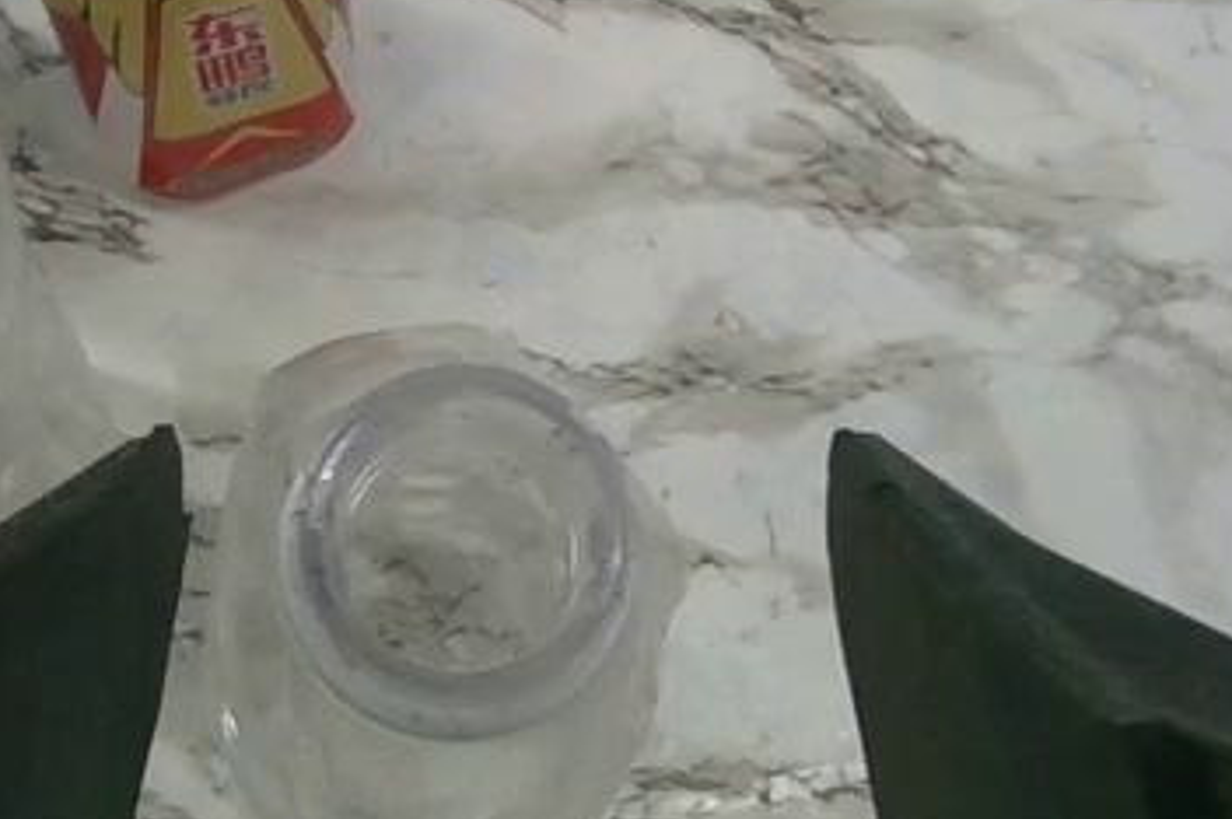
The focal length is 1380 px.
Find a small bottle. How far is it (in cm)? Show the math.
Pixel: (449, 582)
Endpoints: (217, 573), (655, 670)
Span in pixels = √((655 − 217)² + (670 − 573)²) = 449 px
Real span ≈ 10.0 cm
Distance = focal length × real span / span in pixels = 1380 × 10.0 / 449 = 30.7 cm
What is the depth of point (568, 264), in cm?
33.9
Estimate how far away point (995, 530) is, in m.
0.111
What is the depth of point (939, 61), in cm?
37.4
